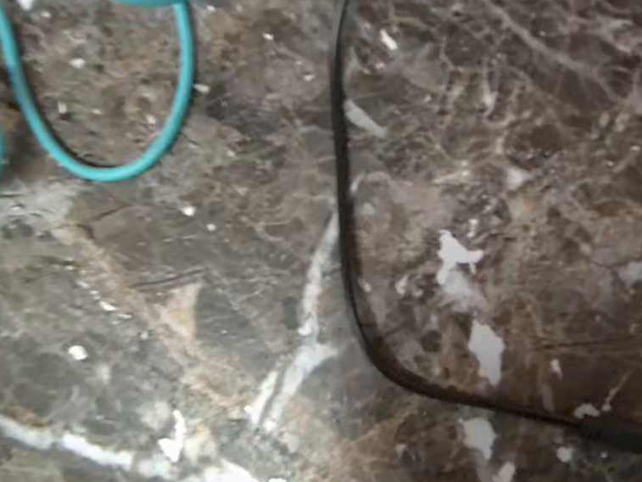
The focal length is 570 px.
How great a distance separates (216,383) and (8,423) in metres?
0.069

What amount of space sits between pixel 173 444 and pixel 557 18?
0.151m

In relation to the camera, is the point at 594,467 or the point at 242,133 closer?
the point at 594,467

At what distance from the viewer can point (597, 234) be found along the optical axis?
137 mm

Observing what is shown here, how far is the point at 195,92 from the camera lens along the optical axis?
171 mm

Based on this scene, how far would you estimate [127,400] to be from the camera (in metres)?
0.172

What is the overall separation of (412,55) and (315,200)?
45mm

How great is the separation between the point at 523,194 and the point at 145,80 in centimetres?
11.4

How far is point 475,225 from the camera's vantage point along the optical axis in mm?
146

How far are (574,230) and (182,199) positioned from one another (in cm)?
10.9

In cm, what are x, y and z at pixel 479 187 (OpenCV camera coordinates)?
(4.2, -1.3, 14.6)

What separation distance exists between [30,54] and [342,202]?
0.362ft

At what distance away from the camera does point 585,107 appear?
0.139m

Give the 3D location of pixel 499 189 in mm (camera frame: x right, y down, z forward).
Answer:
(47, -12, 145)

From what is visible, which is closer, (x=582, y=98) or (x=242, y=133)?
(x=582, y=98)

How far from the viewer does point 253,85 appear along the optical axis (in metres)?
0.166

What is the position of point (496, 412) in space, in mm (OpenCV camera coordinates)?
(46, 41, 142)

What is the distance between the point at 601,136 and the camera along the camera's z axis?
13.8 centimetres

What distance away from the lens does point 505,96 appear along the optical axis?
145 mm

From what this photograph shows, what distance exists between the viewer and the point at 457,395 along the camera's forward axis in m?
0.144

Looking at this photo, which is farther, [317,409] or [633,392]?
[317,409]
